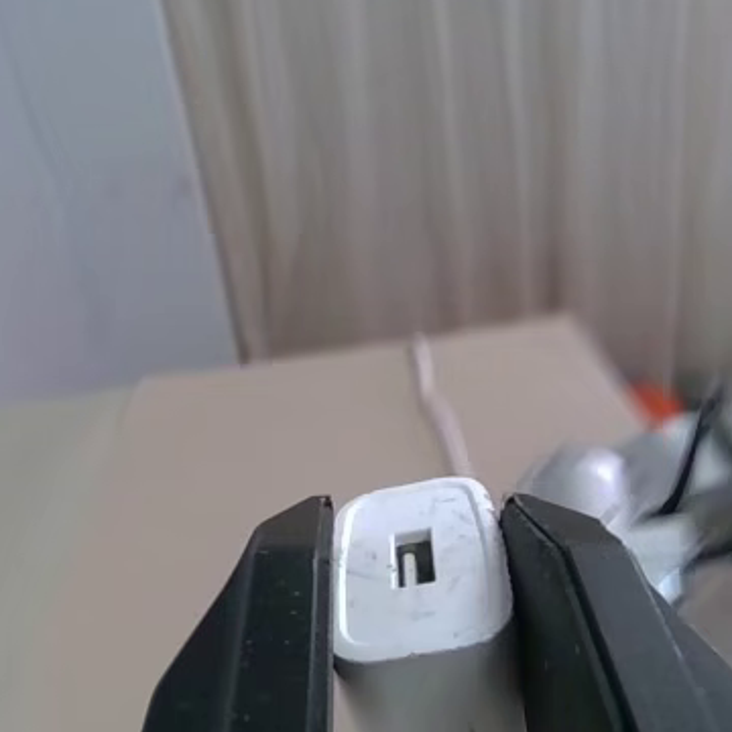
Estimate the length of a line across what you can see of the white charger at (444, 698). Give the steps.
Physical span ≈ 1.8 cm
Endpoints: (353, 714), (517, 687)
Span in pixels = √((517 − 353)² + (714 − 687)²) = 166 px
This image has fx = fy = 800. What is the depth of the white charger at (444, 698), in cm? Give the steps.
Depth = focal length × physical span / span in pixels = 800 × 1.8 / 166 = 8.7 cm
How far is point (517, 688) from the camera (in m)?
0.086
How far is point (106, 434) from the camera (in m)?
0.677
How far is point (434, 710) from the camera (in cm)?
8.5
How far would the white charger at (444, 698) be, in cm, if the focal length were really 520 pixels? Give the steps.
Depth = focal length × physical span / span in pixels = 520 × 1.8 / 166 = 5.6 cm
